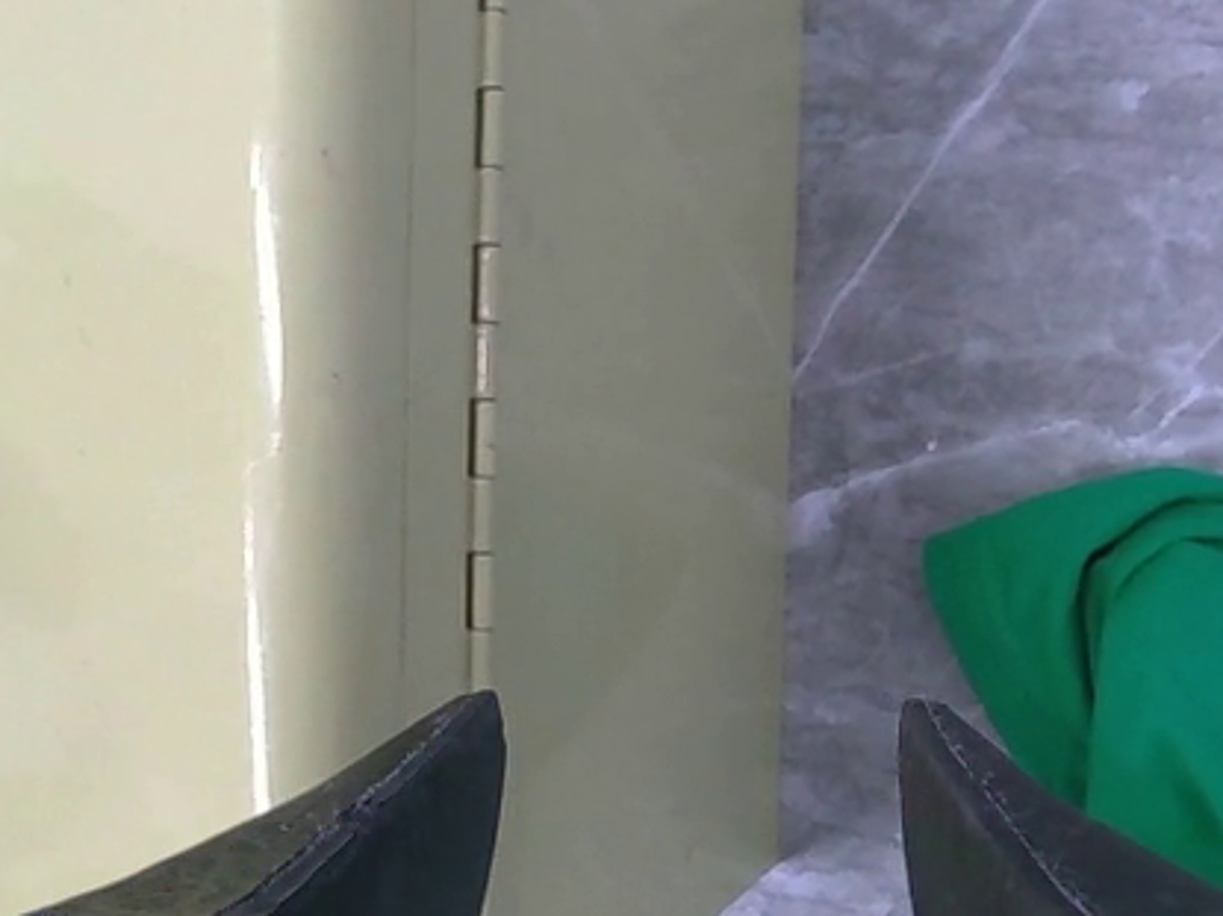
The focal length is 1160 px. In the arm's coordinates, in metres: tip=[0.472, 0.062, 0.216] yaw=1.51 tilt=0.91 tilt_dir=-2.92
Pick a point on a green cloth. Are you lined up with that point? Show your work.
Green cloth: at (1200, 652)
Spot straight below the gripper: (939, 639)
Offset right in the picture ~ 0.065 m
Offset up in the picture ~ 0.001 m
Picture right, in the arm's axes = (cos(yaw), sin(yaw)) = (cos(1.51), sin(1.51)) = (0.061, 0.998)
Picture up, in the arm's axes = (-sin(yaw), cos(yaw)) = (-0.998, 0.061)
Move = offset right * picture right + offset up * picture up = 0.065 * (0.061, 0.998) + 0.001 * (-0.998, 0.061) = (0.003, 0.065) m
New position = tip + move = (0.472, 0.062) + (0.003, 0.065) = (0.475, 0.127) m
Length of the move = sqrt(0.003**2 + 0.065**2) = 0.065 m
Lined up (within 0.02 m)? 0.065 >= 0.02, so no
